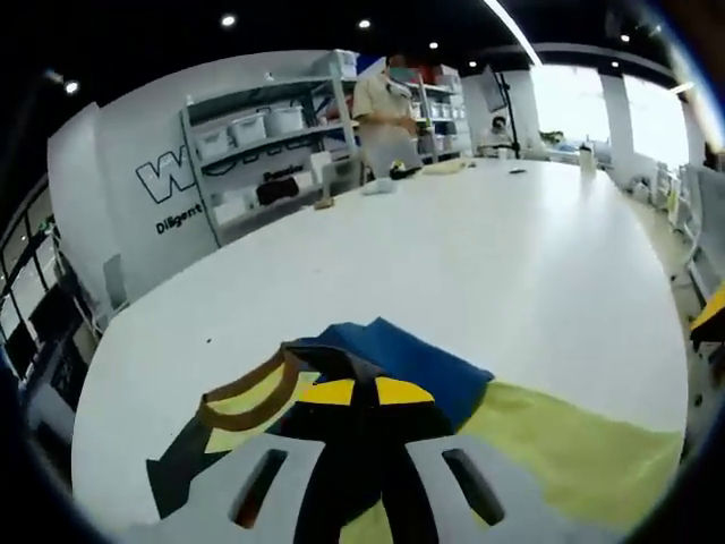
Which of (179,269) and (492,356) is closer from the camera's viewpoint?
(492,356)

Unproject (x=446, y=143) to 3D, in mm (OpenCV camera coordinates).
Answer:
(1222, -1995, 3214)

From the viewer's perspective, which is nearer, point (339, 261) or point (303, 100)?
point (339, 261)

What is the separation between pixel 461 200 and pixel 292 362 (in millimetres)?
614

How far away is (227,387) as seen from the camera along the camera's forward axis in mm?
210

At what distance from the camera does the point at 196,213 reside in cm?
188.4

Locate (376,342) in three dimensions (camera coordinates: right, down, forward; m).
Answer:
(0.008, 0.070, 0.232)

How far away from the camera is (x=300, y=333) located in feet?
0.94

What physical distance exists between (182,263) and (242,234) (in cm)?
72.3

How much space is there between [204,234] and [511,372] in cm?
257.5

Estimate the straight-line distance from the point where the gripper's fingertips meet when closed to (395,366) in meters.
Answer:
0.09

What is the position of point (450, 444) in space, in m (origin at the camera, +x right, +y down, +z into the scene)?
(0.023, 0.048, 0.051)

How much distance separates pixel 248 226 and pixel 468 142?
162.50 inches

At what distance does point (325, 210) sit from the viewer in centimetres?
86.3

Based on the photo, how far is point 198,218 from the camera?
6.266 feet

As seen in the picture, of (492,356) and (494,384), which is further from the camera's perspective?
(492,356)

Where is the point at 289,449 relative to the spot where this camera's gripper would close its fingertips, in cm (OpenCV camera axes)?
(-1.9, -0.2, -7.4)

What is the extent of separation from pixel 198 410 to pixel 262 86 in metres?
2.29

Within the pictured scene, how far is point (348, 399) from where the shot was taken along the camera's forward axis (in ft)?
0.27

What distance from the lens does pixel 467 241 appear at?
15.95 inches

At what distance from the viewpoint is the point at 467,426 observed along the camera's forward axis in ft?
0.47

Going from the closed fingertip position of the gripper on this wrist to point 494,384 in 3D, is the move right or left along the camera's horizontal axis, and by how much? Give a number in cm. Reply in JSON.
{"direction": "right", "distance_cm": 10.6}

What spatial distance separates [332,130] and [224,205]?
1.70m

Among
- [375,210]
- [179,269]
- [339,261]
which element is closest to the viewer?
[339,261]

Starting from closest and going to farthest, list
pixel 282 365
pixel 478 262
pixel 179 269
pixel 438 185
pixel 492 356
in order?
pixel 492 356
pixel 282 365
pixel 478 262
pixel 438 185
pixel 179 269

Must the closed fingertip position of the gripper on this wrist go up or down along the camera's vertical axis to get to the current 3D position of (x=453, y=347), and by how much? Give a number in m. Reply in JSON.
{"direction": "down", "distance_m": 0.024}

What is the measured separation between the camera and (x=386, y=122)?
4.091 feet
